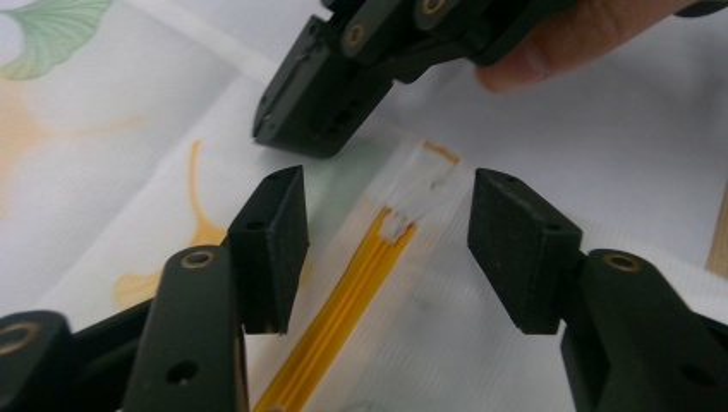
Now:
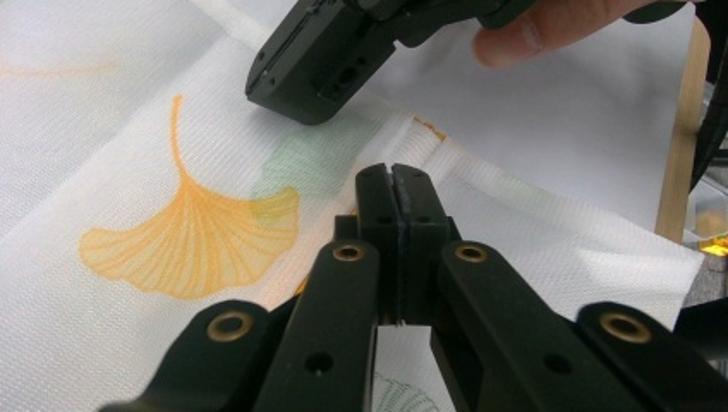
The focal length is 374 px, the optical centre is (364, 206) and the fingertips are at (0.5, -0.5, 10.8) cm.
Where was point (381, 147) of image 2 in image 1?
[391, 176]
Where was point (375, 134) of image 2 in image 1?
[385, 163]
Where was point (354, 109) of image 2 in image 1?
[367, 136]
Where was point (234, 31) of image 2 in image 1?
[247, 71]
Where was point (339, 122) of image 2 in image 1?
[349, 153]
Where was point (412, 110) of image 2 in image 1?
[424, 136]
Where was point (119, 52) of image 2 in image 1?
[145, 104]
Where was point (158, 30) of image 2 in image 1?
[179, 78]
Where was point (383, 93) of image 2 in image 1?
[395, 119]
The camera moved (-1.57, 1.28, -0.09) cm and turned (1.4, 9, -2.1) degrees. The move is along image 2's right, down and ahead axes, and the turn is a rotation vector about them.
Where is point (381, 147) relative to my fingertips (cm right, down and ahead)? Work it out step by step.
Same point in image 1: (391, 176)
Lens distortion: small
Corrected for the turn = (391, 176) rotated by (-1.4, -9, 2.1) degrees = (333, 185)
Parallax in x = 333 - 381 = -48 px
Pixels from centre = 333 - 364 = -31 px
Depth = (focal length · move right - pixels from centre · move ahead) / parallax = (374 · (-1.57) - (-31) · (-0.09)) / (-48) = (-587.18 - 2.79) / (-48) = -589.97 / (-48) = 12.3 cm
Right of the camera = (x - centre x) · depth / focal length = (381 - 364) · 12.3 / 374 = 0.6 cm
Down from the camera = (y - centre y) · depth / focal length = (147 - 206) · 12.3 / 374 = -1.9 cm
Offset = (right, down, depth) - fingertips = (0.6, -1.9, 12.3) - (0.5, -0.5, 10.8) = (0.1, -1.4, 1.5) cm
Between the fingers? no
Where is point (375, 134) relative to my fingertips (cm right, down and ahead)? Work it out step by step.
Same point in image 1: (385, 163)
Lens distortion: small
Corrected for the turn = (385, 163) rotated by (-1.4, -9, 2.1) degrees = (328, 172)
Parallax in x = 328 - 375 = -47 px
Pixels from centre = 328 - 364 = -36 px
Depth = (focal length · move right - pixels from centre · move ahead) / parallax = (374 · (-1.57) - (-36) · (-0.09)) / (-47) = (-587.18 - 3.24) / (-47) = -590.42 / (-47) = 12.6 cm
Right of the camera = (x - centre x) · depth / focal length = (375 - 364) · 12.6 / 374 = 0.4 cm
Down from the camera = (y - centre y) · depth / focal length = (134 - 206) · 12.6 / 374 = -2.4 cm
Offset = (right, down, depth) - fingertips = (0.4, -2.4, 12.6) - (0.5, -0.5, 10.8) = (-0.1, -1.9, 1.8) cm
Between the fingers? no
